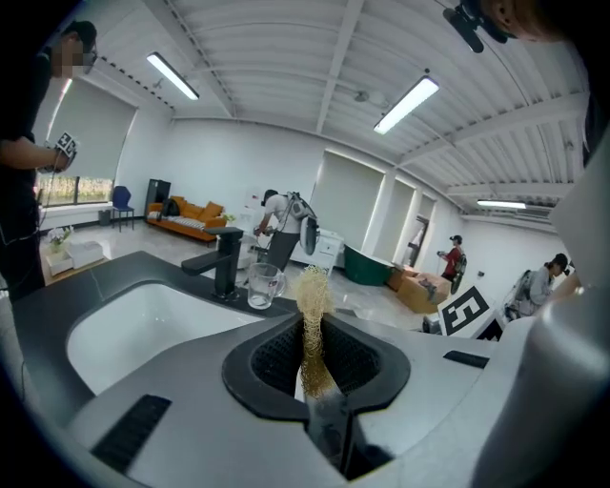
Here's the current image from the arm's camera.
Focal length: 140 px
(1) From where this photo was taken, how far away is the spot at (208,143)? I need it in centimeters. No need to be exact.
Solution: 246 centimeters
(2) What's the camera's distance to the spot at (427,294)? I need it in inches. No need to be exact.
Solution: 79 inches
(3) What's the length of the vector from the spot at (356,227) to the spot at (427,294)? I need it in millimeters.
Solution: 2035 millimeters
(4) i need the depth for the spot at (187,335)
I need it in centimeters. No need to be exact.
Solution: 28 centimeters
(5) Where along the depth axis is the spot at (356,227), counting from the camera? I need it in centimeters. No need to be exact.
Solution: 332 centimeters
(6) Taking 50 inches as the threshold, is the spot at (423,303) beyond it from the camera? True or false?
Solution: true
